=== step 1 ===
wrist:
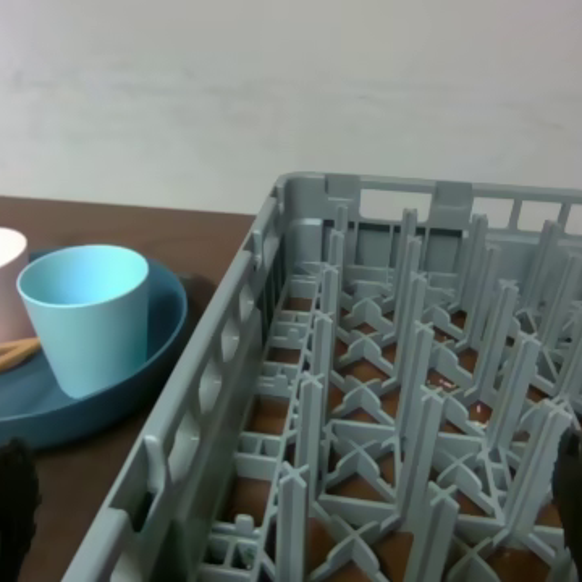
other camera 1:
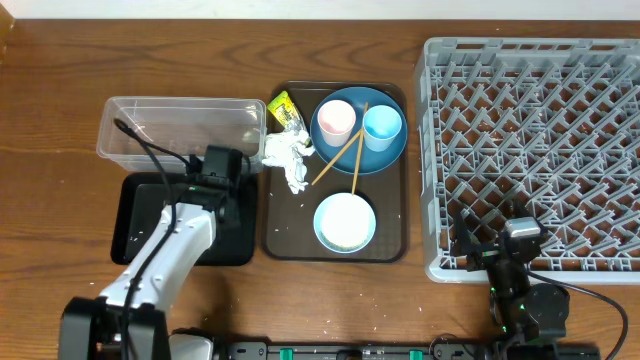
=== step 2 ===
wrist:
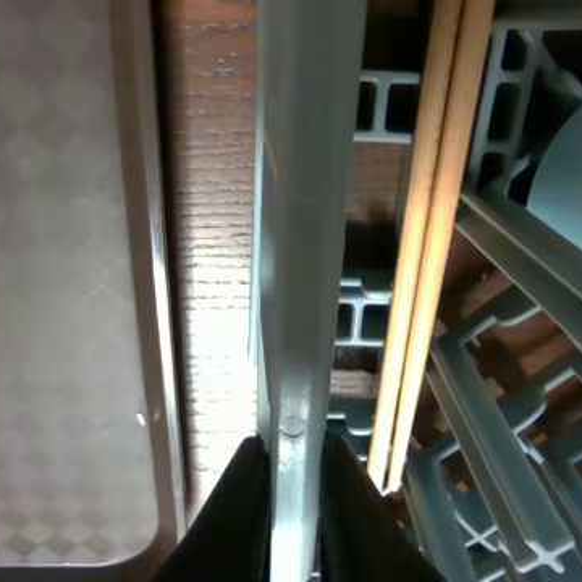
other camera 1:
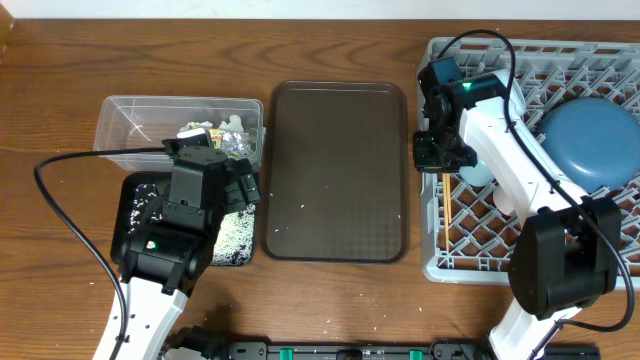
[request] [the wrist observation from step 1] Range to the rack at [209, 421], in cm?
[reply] 24.7 cm.
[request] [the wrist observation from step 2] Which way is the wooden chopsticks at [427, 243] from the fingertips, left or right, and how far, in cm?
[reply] Right by 4.1 cm.
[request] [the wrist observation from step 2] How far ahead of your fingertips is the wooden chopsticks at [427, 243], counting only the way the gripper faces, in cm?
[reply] 7.1 cm.
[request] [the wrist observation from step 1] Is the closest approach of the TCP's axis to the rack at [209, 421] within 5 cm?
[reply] No.
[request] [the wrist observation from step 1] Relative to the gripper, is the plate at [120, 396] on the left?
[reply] Yes.
